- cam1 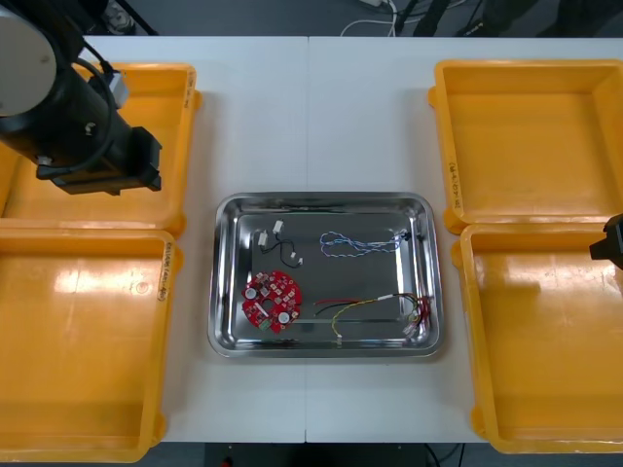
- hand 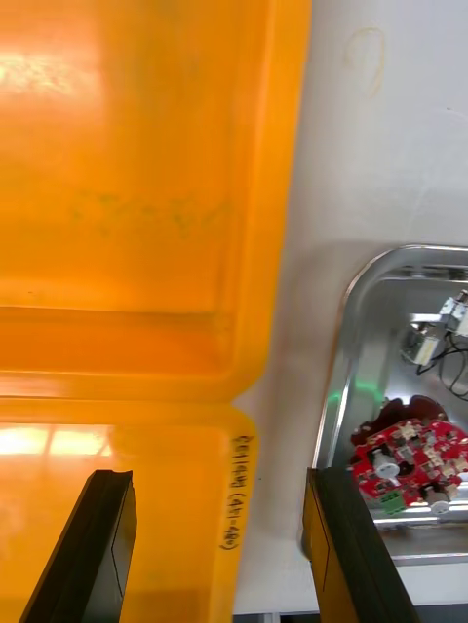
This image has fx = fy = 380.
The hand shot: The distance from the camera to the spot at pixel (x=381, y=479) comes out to 299 millimetres.
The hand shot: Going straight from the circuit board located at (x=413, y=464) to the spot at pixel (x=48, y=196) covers 311 millimetres.
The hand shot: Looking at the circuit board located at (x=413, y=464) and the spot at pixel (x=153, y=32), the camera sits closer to the spot at pixel (x=153, y=32).
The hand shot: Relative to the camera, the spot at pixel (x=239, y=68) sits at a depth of 197 millimetres.
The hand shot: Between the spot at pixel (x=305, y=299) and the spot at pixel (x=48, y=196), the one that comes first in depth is the spot at pixel (x=48, y=196).
